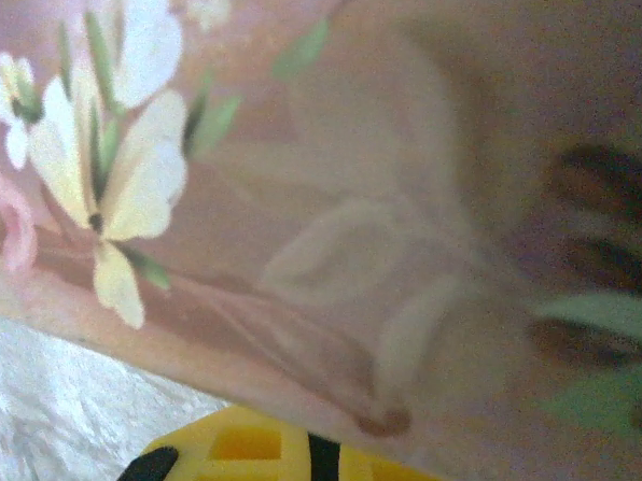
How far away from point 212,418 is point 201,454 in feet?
0.04

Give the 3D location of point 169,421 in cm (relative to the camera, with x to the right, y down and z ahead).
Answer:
(-7.9, 9.4, 21.8)

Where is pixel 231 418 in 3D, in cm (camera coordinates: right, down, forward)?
(-1.6, 3.1, 7.2)

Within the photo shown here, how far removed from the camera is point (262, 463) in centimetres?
6.0

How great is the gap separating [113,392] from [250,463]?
220mm

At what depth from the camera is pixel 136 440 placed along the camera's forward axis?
0.24 m

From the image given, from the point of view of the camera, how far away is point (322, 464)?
0.06m

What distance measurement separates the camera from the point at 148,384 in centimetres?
22.0

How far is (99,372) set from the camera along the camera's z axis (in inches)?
9.60

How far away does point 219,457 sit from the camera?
6.3 cm

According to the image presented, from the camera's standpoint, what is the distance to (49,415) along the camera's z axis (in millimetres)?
298

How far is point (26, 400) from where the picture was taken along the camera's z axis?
0.31 m

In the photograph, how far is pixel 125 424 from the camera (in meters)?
0.24

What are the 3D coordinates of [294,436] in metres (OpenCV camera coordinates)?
(-0.004, 0.031, 0.066)
